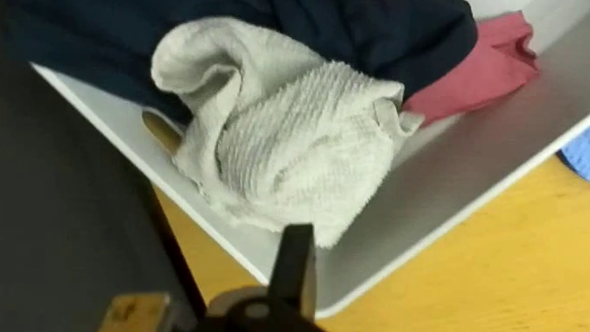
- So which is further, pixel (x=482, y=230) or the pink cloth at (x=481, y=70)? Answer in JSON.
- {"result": "pixel (x=482, y=230)"}
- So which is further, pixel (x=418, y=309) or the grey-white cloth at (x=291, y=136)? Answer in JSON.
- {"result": "pixel (x=418, y=309)"}
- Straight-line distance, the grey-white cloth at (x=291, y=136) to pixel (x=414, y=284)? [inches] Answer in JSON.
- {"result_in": 10.4}
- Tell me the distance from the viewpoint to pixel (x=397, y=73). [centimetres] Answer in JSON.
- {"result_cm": 46.1}
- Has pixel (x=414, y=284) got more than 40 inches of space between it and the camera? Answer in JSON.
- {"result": false}
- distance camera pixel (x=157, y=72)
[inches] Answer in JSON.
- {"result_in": 17.6}
